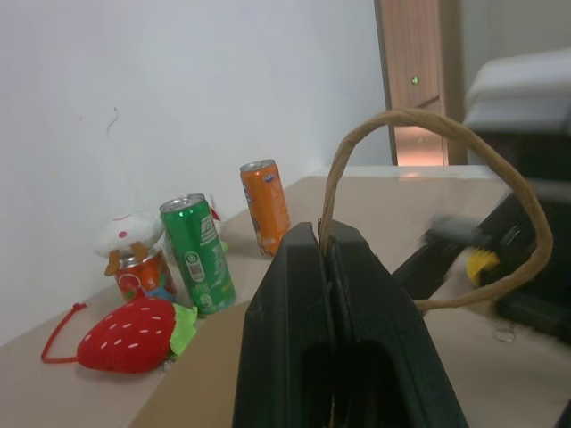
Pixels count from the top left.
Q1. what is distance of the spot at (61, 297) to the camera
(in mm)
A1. 508 mm

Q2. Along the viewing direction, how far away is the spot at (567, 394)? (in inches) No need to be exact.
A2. 9 in

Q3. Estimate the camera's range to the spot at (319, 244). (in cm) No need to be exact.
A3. 8 cm

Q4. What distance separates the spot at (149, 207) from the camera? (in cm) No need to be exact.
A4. 60 cm

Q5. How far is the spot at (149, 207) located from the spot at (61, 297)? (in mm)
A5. 188 mm

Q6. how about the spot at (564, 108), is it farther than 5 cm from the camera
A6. yes

